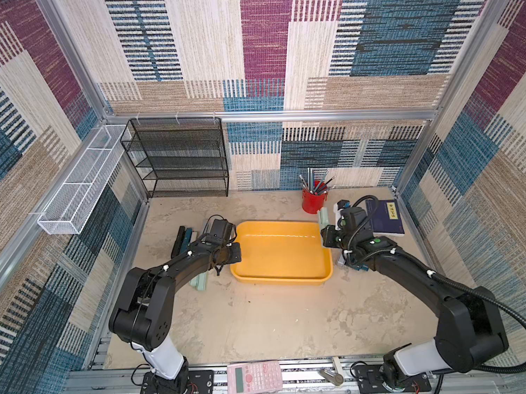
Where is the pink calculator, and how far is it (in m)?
(249, 377), 0.751 m
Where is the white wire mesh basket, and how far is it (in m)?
(69, 207), 0.722 m
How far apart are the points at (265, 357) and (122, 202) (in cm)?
81.0
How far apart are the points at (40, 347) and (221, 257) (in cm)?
50.9
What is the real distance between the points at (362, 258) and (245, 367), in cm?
46.1
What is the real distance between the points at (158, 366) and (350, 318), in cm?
59.1
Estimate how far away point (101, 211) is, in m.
0.94
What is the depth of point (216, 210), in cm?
116.9
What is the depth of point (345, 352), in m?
0.81
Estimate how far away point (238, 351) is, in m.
0.81
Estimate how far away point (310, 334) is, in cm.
83.8
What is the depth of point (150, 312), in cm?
47.0
